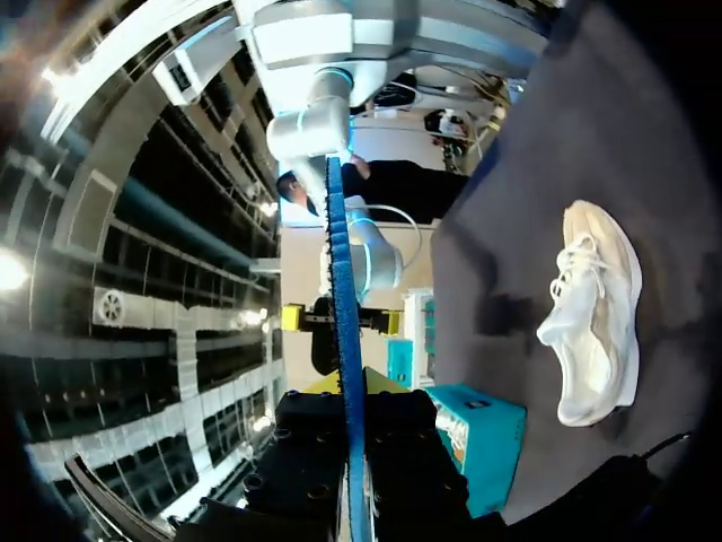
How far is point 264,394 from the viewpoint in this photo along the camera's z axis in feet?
23.555

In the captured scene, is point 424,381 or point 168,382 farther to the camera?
point 168,382

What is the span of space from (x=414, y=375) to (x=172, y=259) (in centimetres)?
499.2

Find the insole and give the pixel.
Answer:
(343,305)

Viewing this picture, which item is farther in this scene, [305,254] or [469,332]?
[305,254]

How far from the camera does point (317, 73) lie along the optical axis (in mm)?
477

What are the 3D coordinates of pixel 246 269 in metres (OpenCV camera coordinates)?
(-3.372, -0.221, 6.603)

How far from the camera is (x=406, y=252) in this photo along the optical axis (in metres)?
2.295

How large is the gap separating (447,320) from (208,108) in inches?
210.27

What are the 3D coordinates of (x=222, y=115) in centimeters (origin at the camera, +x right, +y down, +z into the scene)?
(-296.1, -349.7, 367.6)

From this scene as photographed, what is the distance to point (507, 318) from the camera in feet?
1.526

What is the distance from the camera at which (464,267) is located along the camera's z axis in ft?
2.393

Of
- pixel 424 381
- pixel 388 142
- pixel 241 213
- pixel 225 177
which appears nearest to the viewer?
pixel 424 381

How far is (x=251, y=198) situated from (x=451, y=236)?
6.535 m

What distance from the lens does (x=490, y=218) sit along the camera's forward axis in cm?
54.7

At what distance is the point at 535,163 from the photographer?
332 millimetres

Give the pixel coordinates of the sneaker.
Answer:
[592, 316]

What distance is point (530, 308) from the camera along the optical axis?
381mm

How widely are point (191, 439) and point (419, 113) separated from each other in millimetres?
7361
